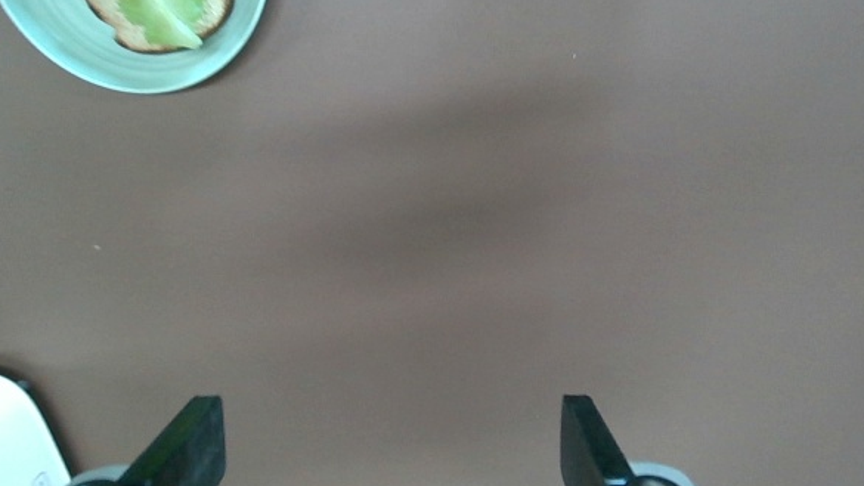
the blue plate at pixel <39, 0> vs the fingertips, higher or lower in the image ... higher
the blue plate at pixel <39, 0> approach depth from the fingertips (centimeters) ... 26.1
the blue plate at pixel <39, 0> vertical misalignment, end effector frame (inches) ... 7.0 up
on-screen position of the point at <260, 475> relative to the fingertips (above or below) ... below
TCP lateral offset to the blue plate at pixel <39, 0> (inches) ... 10.7 left
